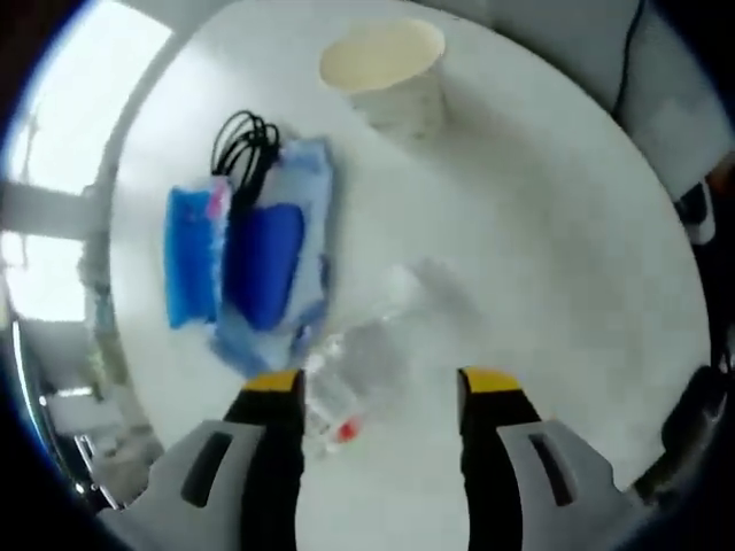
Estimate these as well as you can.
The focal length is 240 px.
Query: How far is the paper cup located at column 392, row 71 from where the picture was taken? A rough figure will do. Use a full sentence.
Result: The range from the camera to the paper cup located at column 392, row 71 is 9 centimeters.
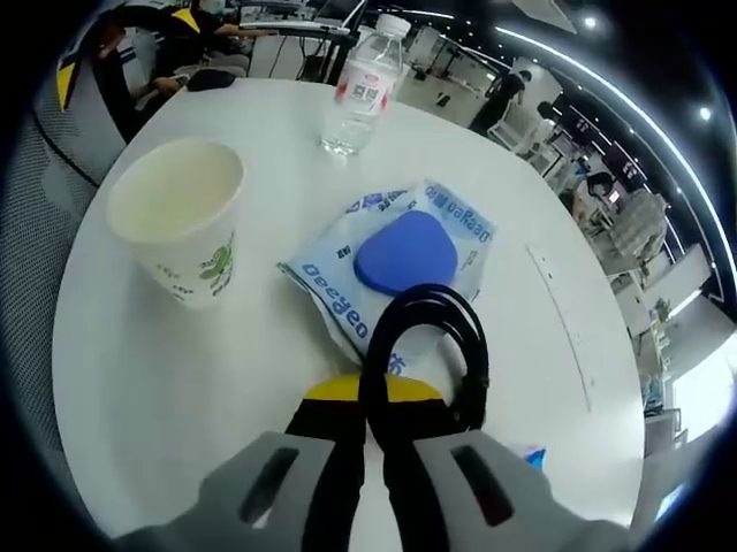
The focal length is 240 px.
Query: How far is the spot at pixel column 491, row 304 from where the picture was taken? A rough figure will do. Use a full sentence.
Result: The range from the camera to the spot at pixel column 491, row 304 is 22 centimeters.
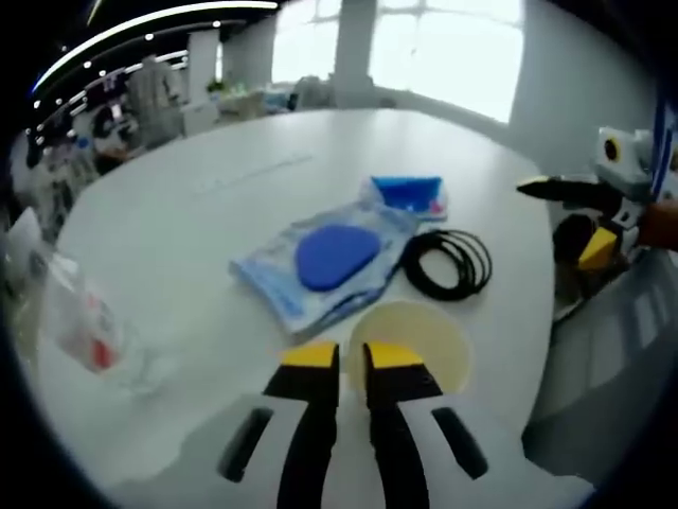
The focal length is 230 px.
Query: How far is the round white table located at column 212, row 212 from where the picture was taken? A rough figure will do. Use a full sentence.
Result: The range from the camera to the round white table located at column 212, row 212 is 30 centimeters.
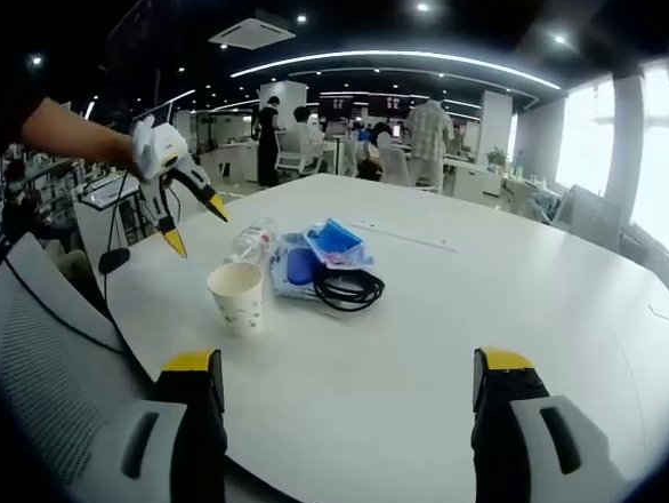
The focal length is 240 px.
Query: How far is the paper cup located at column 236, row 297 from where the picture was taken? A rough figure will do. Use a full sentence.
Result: The range from the camera to the paper cup located at column 236, row 297 is 25 centimeters.
